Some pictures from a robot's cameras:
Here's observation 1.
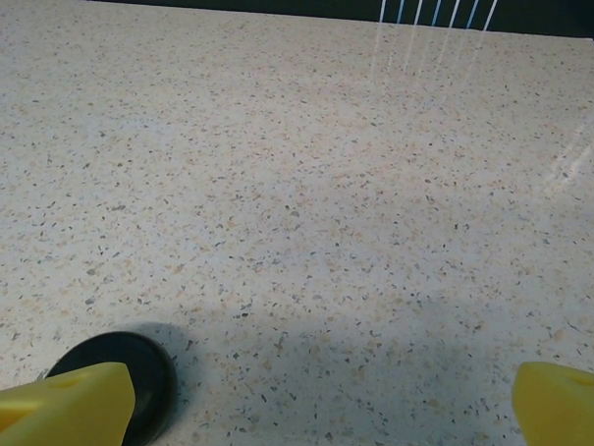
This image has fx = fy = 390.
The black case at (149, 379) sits 8.3 centimeters from the gripper's fingertips.
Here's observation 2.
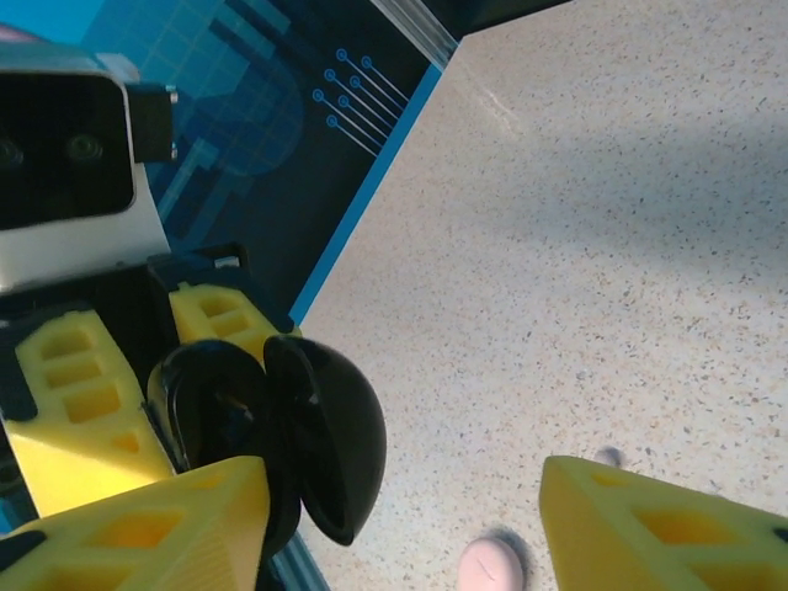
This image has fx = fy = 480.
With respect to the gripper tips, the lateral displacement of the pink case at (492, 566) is 6.4 centimeters right.
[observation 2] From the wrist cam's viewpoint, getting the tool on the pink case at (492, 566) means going down.
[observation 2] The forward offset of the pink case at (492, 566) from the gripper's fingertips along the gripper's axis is 14.4 centimeters.
